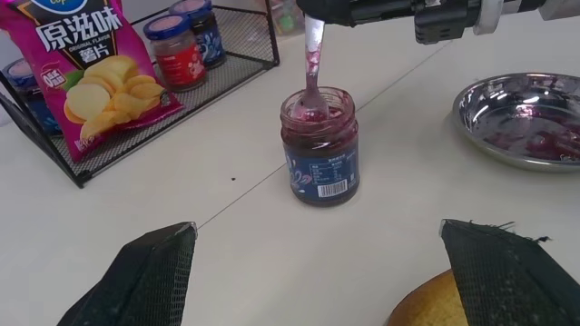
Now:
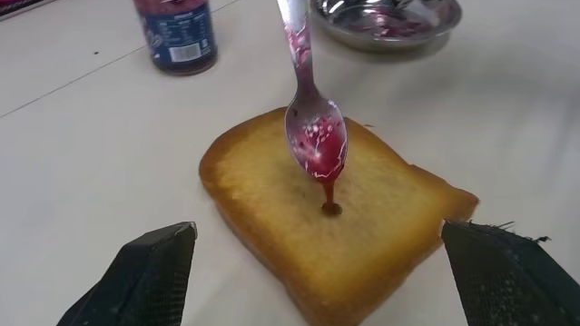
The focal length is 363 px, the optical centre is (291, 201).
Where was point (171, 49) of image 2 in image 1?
[318, 187]
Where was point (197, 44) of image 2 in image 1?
[345, 180]
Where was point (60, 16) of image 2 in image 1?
[194, 135]
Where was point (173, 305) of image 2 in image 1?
on the gripper
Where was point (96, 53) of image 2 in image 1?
[234, 179]
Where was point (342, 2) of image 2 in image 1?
[486, 107]
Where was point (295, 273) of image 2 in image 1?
out of view
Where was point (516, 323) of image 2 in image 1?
on the gripper
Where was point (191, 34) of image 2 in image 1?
[341, 173]
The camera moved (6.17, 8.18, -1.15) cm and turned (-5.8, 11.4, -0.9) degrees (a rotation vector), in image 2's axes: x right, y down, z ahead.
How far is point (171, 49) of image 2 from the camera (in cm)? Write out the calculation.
Same point in image 1: (318, 187)
Lens distortion: small
Corrected for the turn = (318, 187) rotated by (5.8, -11.4, 0.9) degrees = (246, 150)
Disparity in y = 150 - 49 = 101 px
Pixels from centre = 150 - 201 = -51 px
Depth = (focal length · move down - pixels from centre · move ahead) / disparity = (363 · 8.18 - (-51) · (-1.15)) / 101 = (2969.34 - 58.65) / 101 = 2910.69 / 101 = 28.8 cm
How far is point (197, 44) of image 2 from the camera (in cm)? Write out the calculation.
Same point in image 1: (345, 180)
Lens distortion: small
Corrected for the turn = (345, 180) rotated by (5.8, -11.4, 0.9) degrees = (273, 143)
Disparity in y = 143 - 44 = 99 px
Pixels from centre = 143 - 201 = -58 px
Depth = (focal length · move down - pixels from centre · move ahead) / disparity = (363 · 8.18 - (-58) · (-1.15)) / 99 = (2969.34 - 66.7) / 99 = 2902.64 / 99 = 29.3 cm
